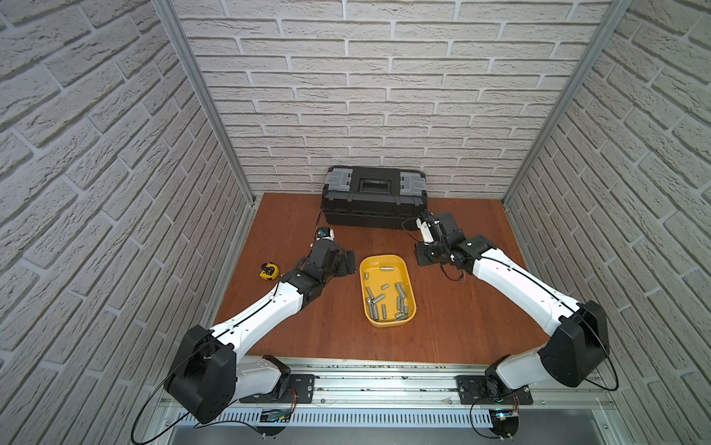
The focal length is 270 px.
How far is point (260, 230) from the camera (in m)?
1.12
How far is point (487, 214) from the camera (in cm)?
119.8
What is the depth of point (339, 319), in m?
0.89
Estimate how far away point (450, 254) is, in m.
0.60
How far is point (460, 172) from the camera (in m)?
1.17
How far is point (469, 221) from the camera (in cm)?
116.2
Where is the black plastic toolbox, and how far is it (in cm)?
(357, 197), 100.5 cm
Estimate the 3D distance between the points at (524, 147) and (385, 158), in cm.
54.9
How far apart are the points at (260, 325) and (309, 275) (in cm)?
18.8
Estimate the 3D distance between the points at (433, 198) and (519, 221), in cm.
38.3
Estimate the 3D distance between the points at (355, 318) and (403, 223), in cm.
38.7
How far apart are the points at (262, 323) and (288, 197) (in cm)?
83.7
